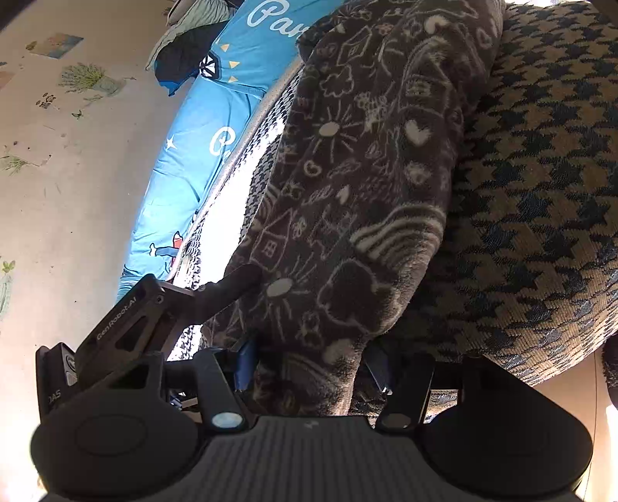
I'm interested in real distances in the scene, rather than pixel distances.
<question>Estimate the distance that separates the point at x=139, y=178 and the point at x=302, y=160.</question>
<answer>~1205 millimeters</answer>
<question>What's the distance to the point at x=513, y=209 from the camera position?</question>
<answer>~107 millimeters</answer>
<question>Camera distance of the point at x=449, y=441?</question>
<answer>~47 millimeters</answer>
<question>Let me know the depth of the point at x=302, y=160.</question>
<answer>~210 millimeters</answer>
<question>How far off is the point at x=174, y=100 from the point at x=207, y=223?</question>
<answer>~1205 millimeters</answer>
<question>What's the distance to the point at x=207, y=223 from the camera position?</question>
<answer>~600 millimeters</answer>
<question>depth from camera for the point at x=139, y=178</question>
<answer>~1086 millimeters</answer>
